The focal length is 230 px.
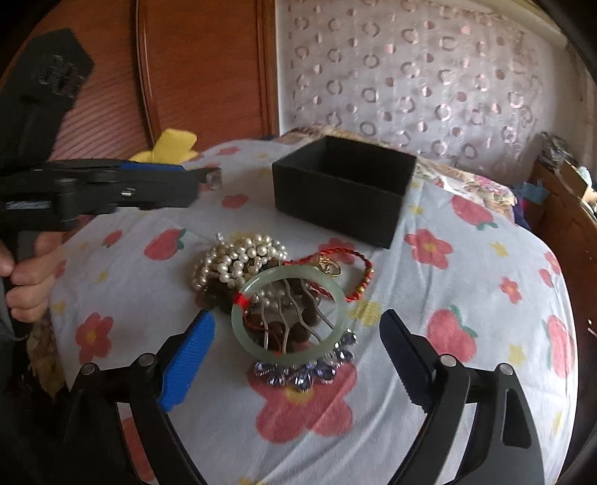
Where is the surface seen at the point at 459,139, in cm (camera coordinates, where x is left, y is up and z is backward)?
(-133.3, 92.5, -137.6)

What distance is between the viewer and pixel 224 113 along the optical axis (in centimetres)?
90.8

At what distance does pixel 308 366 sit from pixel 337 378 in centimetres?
2.3

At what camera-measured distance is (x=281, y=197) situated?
0.743 feet

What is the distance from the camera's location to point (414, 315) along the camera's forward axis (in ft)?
0.495

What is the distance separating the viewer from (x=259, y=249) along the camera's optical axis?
170mm

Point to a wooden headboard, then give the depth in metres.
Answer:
(205, 67), 0.684 metres

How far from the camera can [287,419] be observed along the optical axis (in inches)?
4.12

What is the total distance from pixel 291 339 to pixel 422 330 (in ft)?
0.310

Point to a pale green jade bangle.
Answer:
[291,317]

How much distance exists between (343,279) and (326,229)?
63 millimetres

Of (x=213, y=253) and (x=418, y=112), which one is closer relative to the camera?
(x=213, y=253)

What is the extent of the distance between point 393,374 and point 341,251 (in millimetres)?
112

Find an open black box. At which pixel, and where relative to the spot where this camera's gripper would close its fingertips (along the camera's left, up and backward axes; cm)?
(343, 187), offset (-3.7, 9.0, -5.2)

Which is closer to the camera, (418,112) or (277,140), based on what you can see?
(277,140)

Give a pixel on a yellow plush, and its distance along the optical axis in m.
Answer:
(168, 149), 0.550 m

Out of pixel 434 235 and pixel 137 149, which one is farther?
pixel 137 149

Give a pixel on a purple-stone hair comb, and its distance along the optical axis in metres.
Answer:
(306, 369), 0.116 metres

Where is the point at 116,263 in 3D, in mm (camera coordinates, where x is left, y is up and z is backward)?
(197, -12, -193)

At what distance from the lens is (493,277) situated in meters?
0.170

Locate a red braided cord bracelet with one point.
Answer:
[355,261]

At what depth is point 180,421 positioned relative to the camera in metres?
0.097

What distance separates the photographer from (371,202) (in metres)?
0.177
